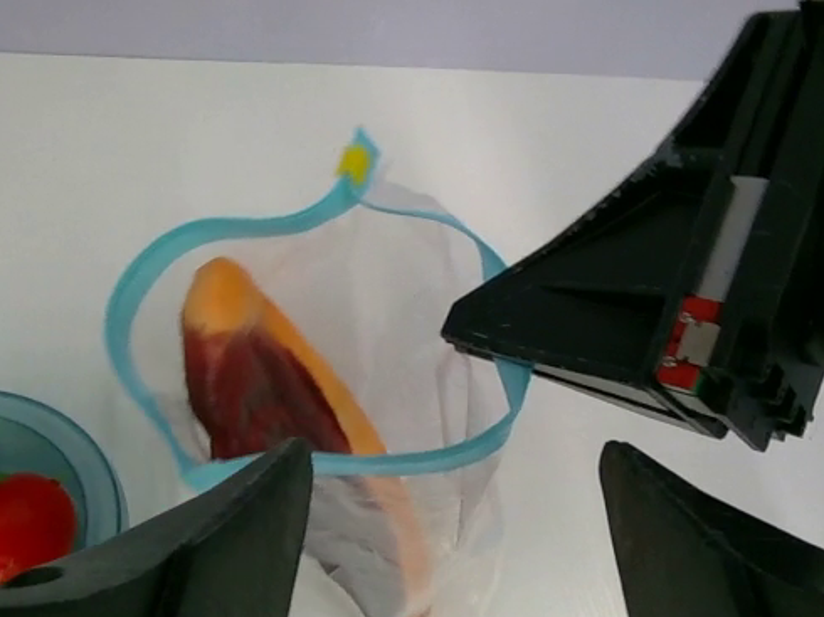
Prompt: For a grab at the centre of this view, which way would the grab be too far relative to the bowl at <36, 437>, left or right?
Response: right

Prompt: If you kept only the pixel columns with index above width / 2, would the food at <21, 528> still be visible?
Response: no

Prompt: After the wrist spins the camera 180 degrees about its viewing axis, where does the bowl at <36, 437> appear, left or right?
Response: right

